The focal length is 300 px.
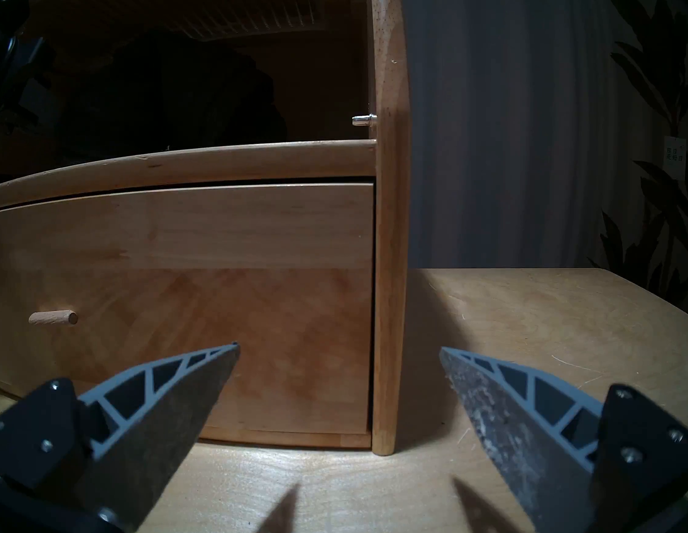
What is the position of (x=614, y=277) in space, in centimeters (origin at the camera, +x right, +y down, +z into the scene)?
(46.3, 1.9, 44.3)

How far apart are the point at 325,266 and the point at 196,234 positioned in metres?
0.06

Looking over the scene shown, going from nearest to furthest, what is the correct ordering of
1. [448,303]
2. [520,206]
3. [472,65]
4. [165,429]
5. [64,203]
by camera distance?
1. [165,429]
2. [64,203]
3. [448,303]
4. [472,65]
5. [520,206]

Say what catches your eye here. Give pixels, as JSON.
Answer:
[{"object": "metal pin", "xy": [363, 119]}]

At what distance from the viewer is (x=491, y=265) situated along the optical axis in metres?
1.01

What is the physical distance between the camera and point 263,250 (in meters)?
0.13

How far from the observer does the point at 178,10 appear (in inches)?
9.37

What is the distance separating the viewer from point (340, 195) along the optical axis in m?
0.12

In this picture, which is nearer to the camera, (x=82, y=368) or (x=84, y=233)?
(x=84, y=233)

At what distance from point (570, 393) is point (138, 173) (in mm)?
173

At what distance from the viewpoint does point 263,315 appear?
0.14m

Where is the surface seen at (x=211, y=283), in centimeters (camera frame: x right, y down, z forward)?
(-6.2, 0.8, 13.6)

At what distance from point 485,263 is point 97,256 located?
1068 mm

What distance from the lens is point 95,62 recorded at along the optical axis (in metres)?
0.29

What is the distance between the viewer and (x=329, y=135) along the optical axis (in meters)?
0.36

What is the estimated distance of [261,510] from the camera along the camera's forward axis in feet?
0.44

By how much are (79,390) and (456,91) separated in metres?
1.07

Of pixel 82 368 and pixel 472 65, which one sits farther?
pixel 472 65
